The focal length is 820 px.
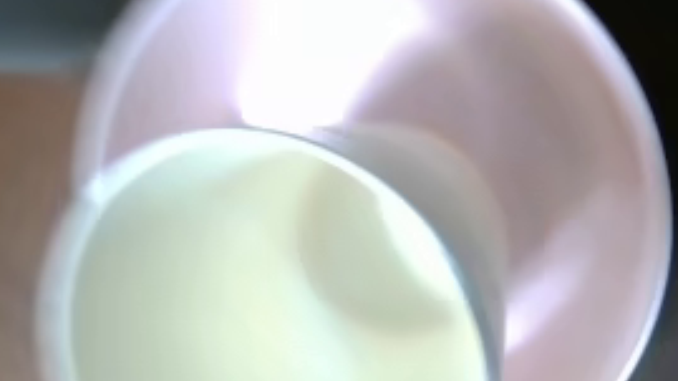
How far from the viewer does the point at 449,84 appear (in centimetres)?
18.4

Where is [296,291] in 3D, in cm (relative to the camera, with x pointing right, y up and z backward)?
(-1.0, -2.5, -20.3)

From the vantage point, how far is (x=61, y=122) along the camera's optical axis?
23.3 cm

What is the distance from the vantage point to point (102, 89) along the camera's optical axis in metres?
0.170

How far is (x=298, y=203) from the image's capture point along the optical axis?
20.2cm

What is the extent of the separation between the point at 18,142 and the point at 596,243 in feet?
0.540

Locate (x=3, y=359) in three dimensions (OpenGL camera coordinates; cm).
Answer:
(-10.5, -5.3, -25.8)

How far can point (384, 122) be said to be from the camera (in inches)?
7.67

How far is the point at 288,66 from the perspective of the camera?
19.3 centimetres

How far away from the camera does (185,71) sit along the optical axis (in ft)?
0.584

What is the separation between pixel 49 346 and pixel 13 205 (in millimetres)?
45

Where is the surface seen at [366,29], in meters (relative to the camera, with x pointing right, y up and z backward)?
(0.006, 0.034, -0.179)

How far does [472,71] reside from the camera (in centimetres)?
17.9

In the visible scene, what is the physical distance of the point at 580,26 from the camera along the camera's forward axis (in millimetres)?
139

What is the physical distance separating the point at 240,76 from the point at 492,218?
0.066 metres
